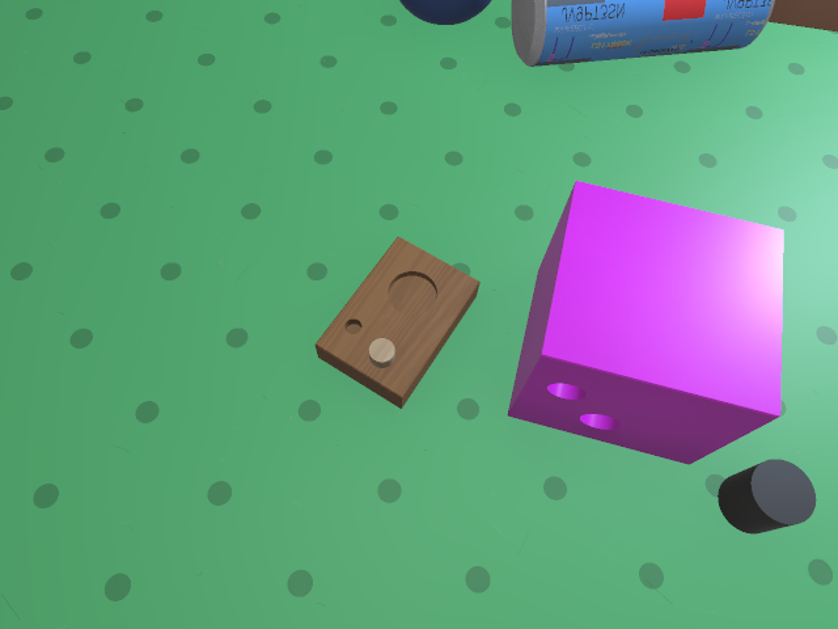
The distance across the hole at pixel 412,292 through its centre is 2.2 cm.
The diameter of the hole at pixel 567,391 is 1.5 cm.
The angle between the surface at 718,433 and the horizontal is 90°.
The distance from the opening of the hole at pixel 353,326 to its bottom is 0.5 cm.
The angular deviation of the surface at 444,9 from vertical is 11°.
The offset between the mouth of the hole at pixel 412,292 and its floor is 0.4 cm.
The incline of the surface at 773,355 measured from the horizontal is 0°.
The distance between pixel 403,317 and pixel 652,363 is 10.8 cm.
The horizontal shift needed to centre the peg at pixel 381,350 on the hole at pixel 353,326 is 1.9 cm.
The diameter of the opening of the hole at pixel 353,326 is 0.7 cm.
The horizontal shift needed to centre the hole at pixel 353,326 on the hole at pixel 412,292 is 3.1 cm.
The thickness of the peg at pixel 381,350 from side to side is 1.1 cm.
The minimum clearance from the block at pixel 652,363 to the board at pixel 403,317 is 2.6 cm.
